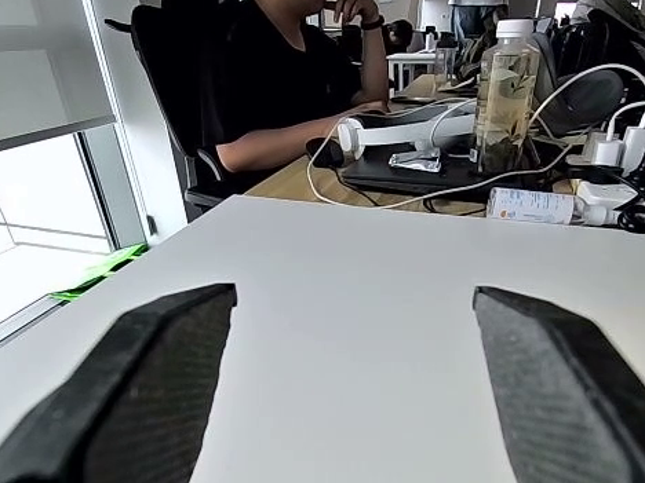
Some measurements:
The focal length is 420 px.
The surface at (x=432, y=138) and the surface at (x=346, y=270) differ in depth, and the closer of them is the surface at (x=346, y=270).
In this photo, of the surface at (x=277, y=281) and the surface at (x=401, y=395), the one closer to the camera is the surface at (x=401, y=395).
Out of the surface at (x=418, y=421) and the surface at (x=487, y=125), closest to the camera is the surface at (x=418, y=421).
